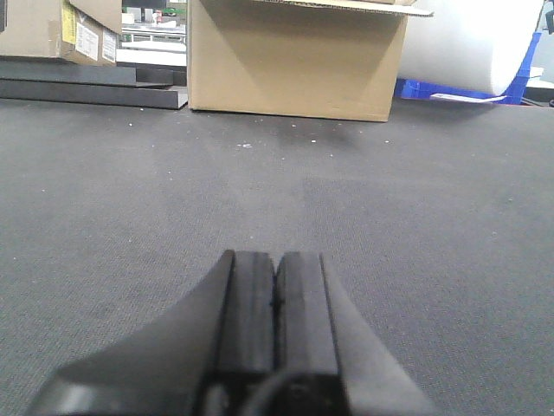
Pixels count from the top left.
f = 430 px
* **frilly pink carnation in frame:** no
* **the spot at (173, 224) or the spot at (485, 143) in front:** spot at (173, 224)
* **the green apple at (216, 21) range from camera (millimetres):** no green apple in this image
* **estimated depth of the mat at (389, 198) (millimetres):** 558
